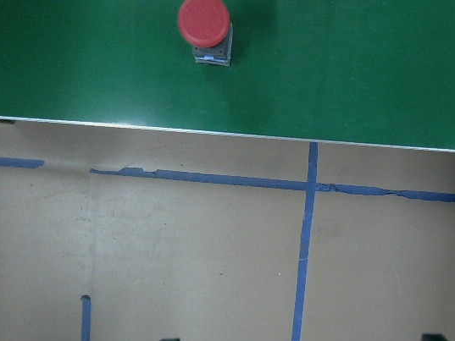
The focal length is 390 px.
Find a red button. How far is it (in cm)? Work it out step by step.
Location: (202, 19)
Endpoints: (178, 24), (229, 24)
Span in pixels = 229 − 178 = 51 px
Real span ≈ 3.8 cm
Depth = focal length × real span ÷ span in pixels = 390 × 3.8 ÷ 51 = 29.1 cm
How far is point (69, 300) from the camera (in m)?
0.458
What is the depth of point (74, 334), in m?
0.462
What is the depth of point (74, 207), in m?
0.447
